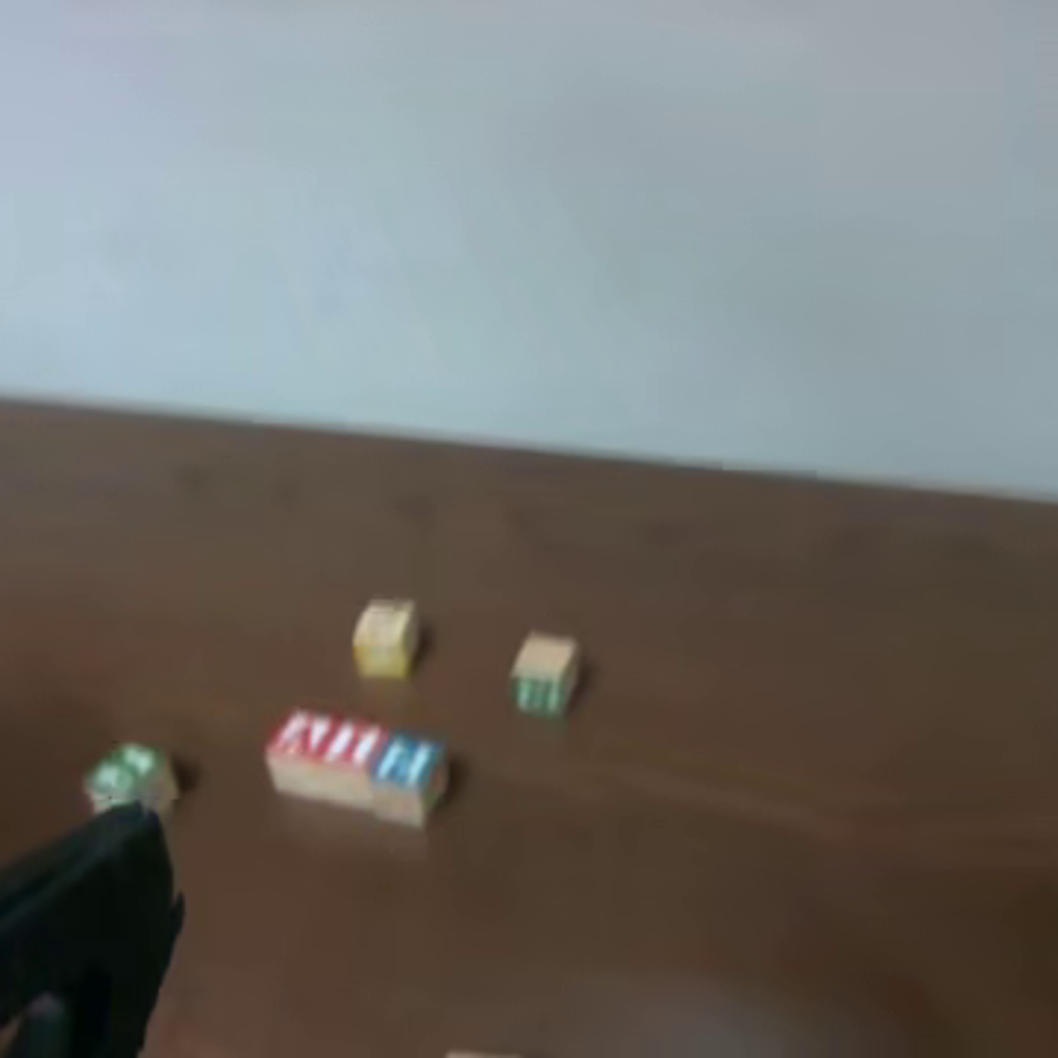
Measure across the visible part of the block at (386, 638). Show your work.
True size: about 4.7 cm
Opposite edges: (386, 601), (386, 677)
Size in the image = 677 - 601 = 76 px
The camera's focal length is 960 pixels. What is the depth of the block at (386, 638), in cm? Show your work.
Distance = focal length * true size / size in the image = 960 * 4.7 / 76 = 59.4 cm
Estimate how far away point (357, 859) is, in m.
0.48
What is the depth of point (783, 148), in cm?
66.9
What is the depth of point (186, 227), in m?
0.82
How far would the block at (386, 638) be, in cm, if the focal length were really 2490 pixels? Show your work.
Distance = focal length * true size / size in the image = 2490 * 4.7 / 76 = 154.0 cm
